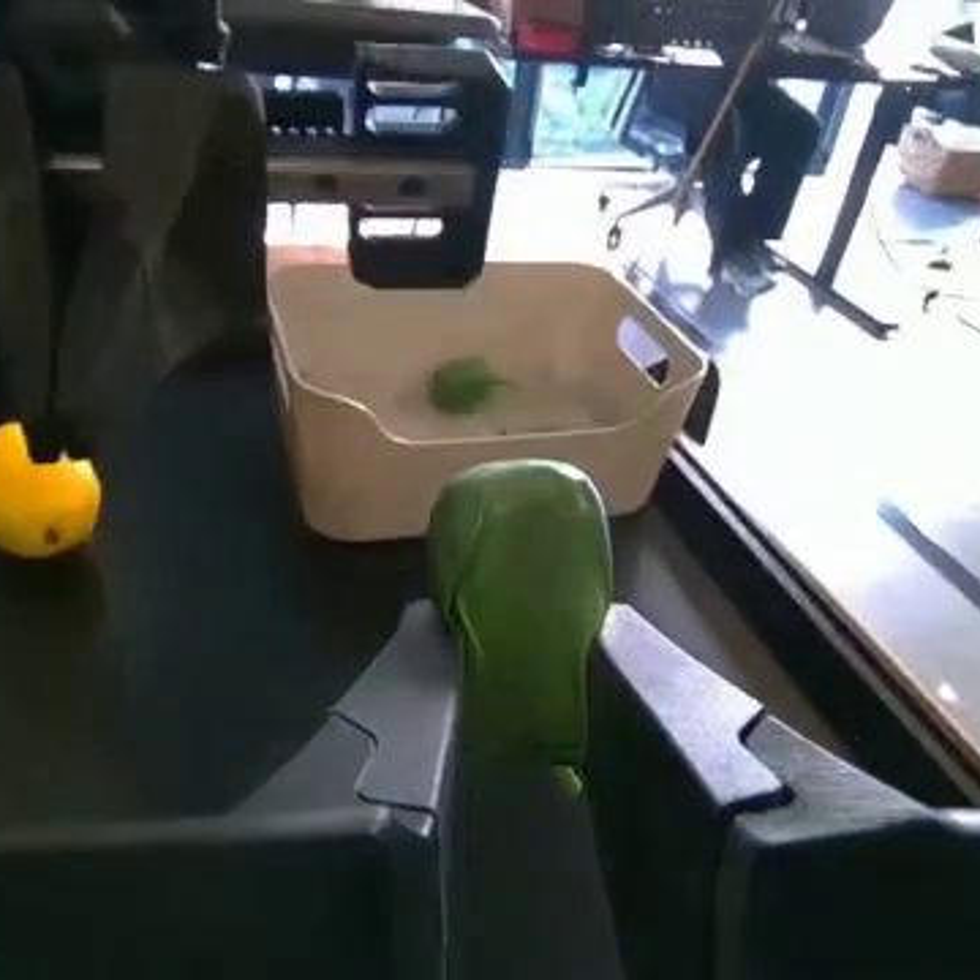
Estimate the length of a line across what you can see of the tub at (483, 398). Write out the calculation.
Real size: about 18.6 cm
Edges: (282, 403), (693, 399)
Apparent size = sqrt((693 - 282)^2 + (403 - 399)^2) = 411 px
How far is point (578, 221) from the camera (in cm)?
311.2
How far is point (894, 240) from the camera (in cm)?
345.8
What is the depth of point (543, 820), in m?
0.297
